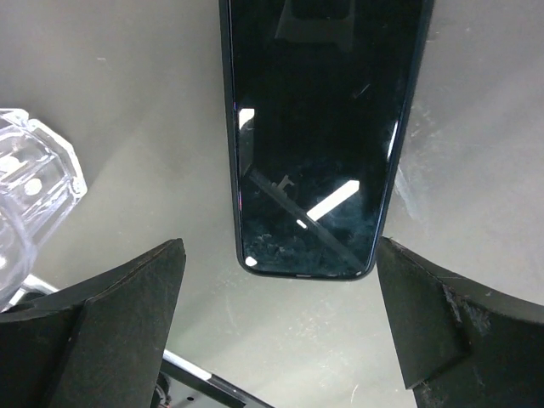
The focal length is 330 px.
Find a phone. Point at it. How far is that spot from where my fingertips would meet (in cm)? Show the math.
Where the fingertips would meet: pixel (278, 247), depth ≈ 14.9 cm
Phone: pixel (320, 71), depth ≈ 13.1 cm
Ahead = object depth − fingertip depth = 13.1 − 14.9 = -1.8 cm
Right of the fingertips ≈ 1.6 cm
Down from the fingertips ≈ -7.2 cm
Total distance = √(ahead² + right² + down²) = √((-1.8)² + 1.6² + (-7.2)²) = 7.6 cm
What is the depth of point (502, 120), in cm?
14.5
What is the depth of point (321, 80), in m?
0.133
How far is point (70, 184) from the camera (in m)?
0.174
